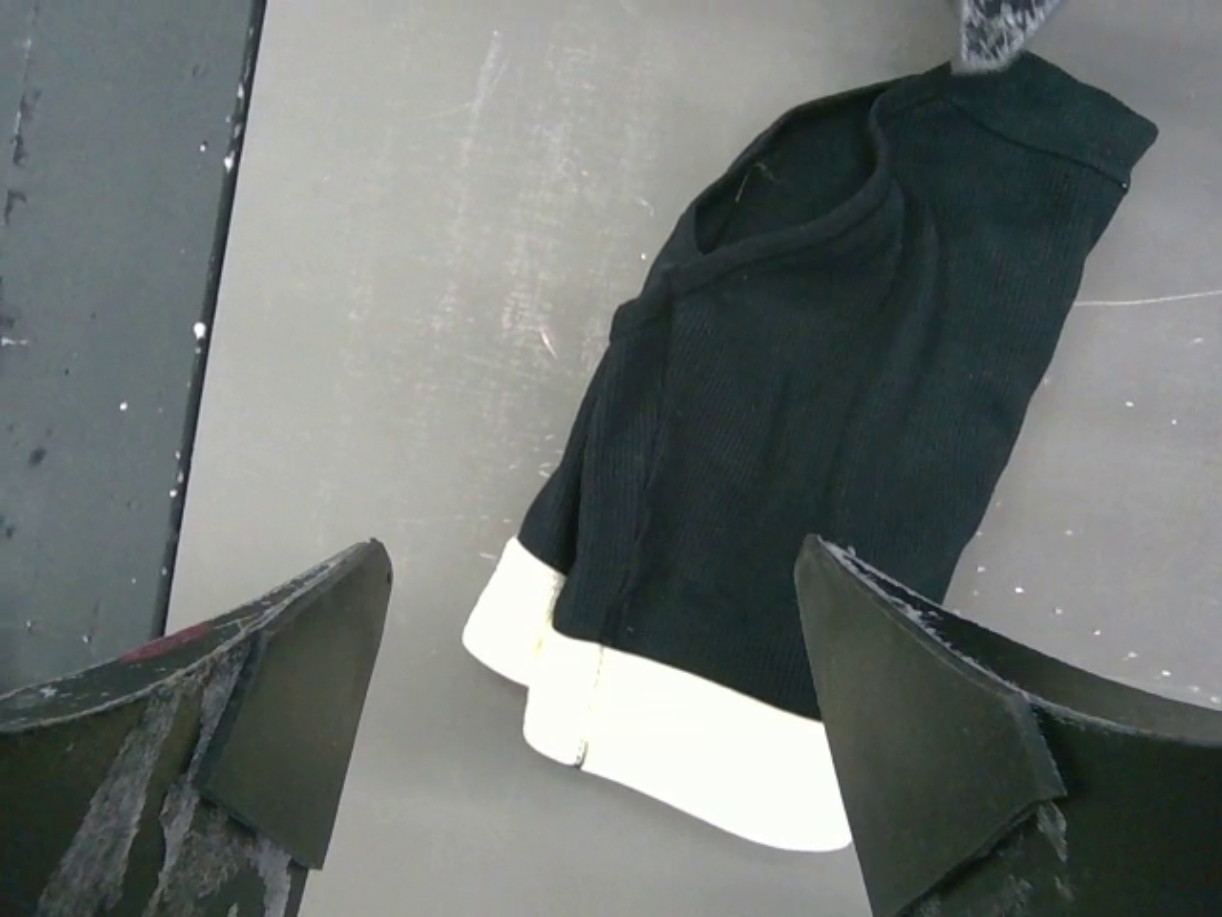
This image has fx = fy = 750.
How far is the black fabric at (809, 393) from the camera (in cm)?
22.6
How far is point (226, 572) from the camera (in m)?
0.24
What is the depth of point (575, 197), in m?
0.24
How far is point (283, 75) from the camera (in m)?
0.23
